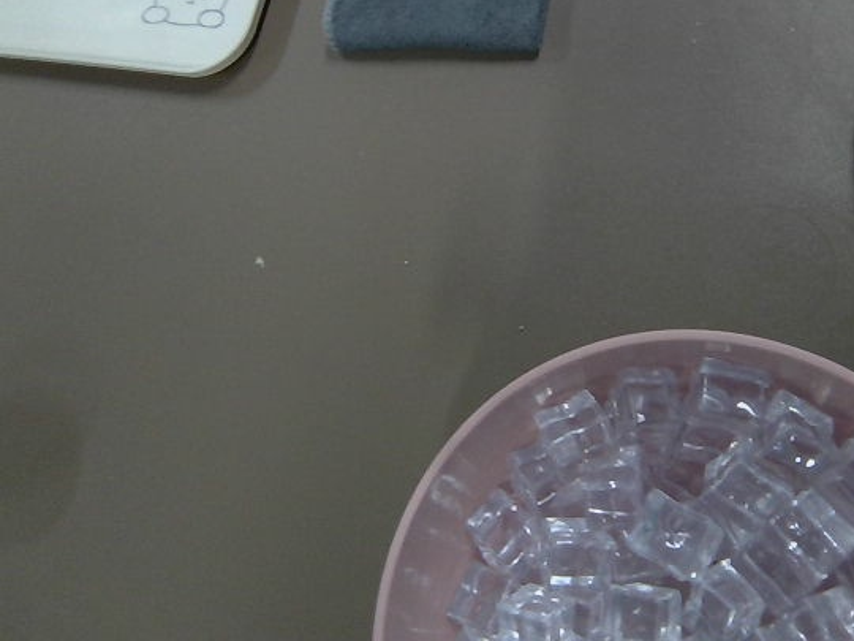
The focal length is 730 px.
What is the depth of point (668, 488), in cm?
26.2
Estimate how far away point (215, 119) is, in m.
0.422
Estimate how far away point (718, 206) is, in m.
0.339
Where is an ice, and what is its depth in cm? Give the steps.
Pixel: (672, 537)
Endpoints: (641, 517), (711, 559)
Span in the image = sqrt((711 - 641)**2 + (559 - 517)**2) = 82 px
True span ~ 2.7 cm
Distance = focal length * true span / span in the image = 730 * 2.7 / 82 = 24.0 cm
